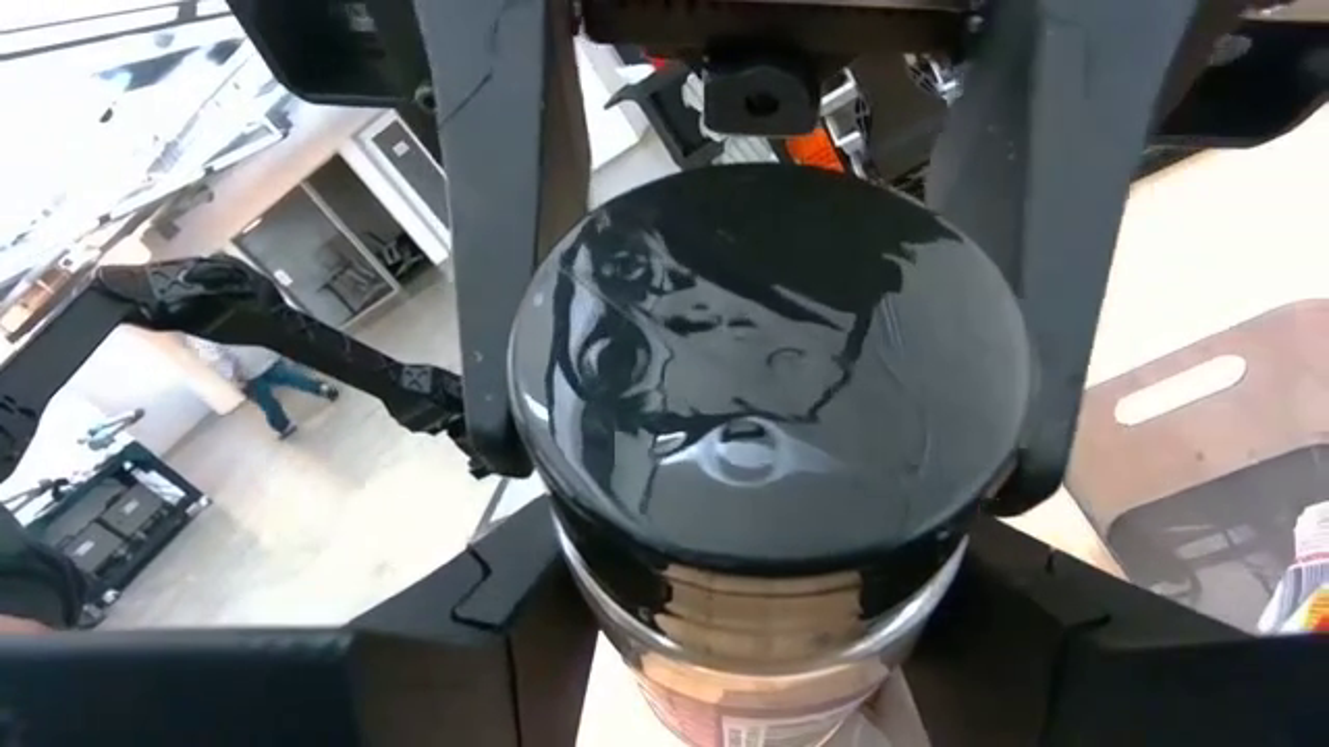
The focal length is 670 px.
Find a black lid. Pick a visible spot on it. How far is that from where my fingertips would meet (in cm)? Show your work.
Where the fingertips would meet: at (732, 492), depth ≈ 10.9 cm
Black lid: at (769, 364), depth ≈ 5.4 cm
Ahead = object depth - fingertip depth = 5.4 - 10.9 = -5.5 cm
Right of the fingertips ≈ -0.2 cm
Down from the fingertips ≈ -2.0 cm
Distance = √(ahead² + right² + down²) = √((-5.5)² + (-0.2)² + (-2.0)²) = 5.9 cm
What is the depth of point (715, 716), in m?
0.078
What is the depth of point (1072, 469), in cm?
33.5
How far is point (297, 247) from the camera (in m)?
5.017
